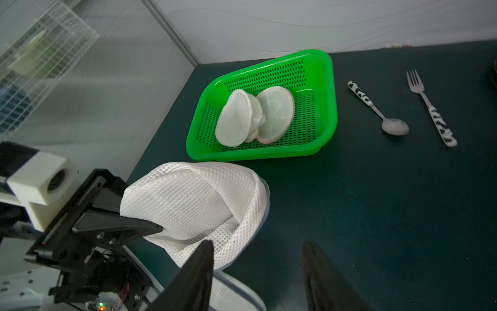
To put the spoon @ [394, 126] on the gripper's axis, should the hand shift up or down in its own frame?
down
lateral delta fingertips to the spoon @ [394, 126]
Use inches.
right: 11.4in
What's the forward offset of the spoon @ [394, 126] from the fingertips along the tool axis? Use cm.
28.8cm
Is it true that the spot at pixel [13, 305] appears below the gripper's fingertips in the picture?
yes
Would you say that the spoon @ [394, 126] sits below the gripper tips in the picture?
no
